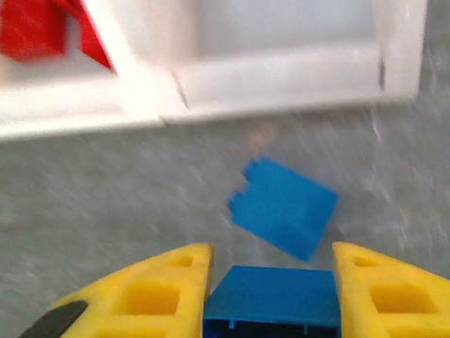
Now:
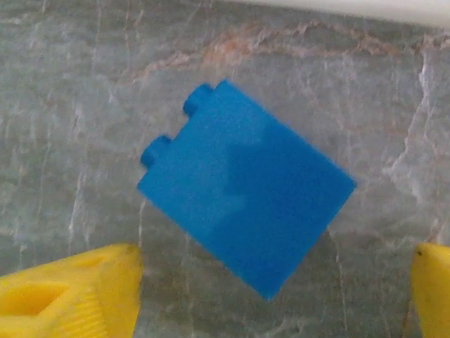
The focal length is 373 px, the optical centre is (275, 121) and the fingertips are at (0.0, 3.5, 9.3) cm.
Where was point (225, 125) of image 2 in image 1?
[269, 181]
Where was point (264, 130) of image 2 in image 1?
[289, 180]
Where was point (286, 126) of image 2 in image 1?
[300, 175]
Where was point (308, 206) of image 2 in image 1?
[317, 211]
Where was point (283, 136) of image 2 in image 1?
[300, 181]
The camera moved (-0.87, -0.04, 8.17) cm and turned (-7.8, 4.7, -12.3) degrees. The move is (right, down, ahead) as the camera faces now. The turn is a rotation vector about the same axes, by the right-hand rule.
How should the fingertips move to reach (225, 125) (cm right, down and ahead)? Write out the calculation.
Same point in image 1: (269, 181)
Lens distortion: small
Without the rotation = (269, 181) rotated by (7.8, -4.7, 12.3) degrees = (232, 124)
Parallax in x = 232 - 225 = 7 px, too small to triangulate
Depth ≈ 8.3 cm
Right of the camera = (x - centre x) * depth / focal length = (225 - 275) * 8.3 / 373 = -1.1 cm
Down from the camera = (y - centre y) * depth / focal length = (125 - 121) * 8.3 / 373 = 0.1 cm
From the fingertips = (right, down, depth) - fingertips = (-1.1, 0.1, 8.3) - (0.0, 3.5, 9.3) = (-1.1, -3.4, -1.0) cm
Would the fingertips close on that exact spot? no
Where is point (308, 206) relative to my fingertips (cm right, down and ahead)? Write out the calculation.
Same point in image 1: (317, 211)
Lens distortion: small
Without the rotation = (317, 211) rotated by (7.8, -4.7, 12.3) degrees = (272, 162)
Parallax in y = 162 - 206 = -44 px
Pixels from centre = 162 - 121 = 41 px
Depth = (focal length * move down - pixels from centre * move ahead) / parallax = (373 * (-0.04) - 41 * 8.17) / (-44) = (-14.92 - 334.97) / (-44) = -349.89 / (-44) = 8.0 cm
Right of the camera = (x - centre x) * depth / focal length = (308 - 275) * 8.0 / 373 = 0.7 cm
Down from the camera = (y - centre y) * depth / focal length = (206 - 121) * 8.0 / 373 = 1.8 cm
From the fingertips = (right, down, depth) - fingertips = (0.7, 1.8, 8.0) - (0.0, 3.5, 9.3) = (0.7, -1.7, -1.3) cm
Would the fingertips close on that exact spot? no
